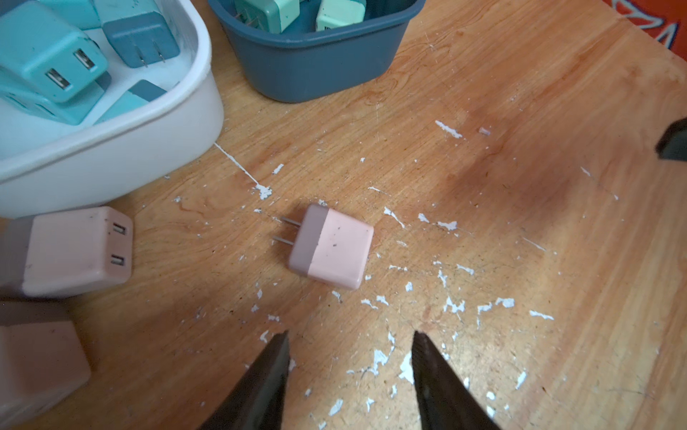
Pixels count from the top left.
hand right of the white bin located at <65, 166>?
yes
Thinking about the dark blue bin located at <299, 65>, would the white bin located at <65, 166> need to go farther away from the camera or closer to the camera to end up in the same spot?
farther
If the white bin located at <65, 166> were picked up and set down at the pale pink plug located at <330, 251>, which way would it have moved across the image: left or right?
right
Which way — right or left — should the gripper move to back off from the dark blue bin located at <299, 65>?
right
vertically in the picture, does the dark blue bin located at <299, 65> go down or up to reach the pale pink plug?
down
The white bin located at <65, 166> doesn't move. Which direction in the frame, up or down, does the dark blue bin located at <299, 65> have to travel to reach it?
down
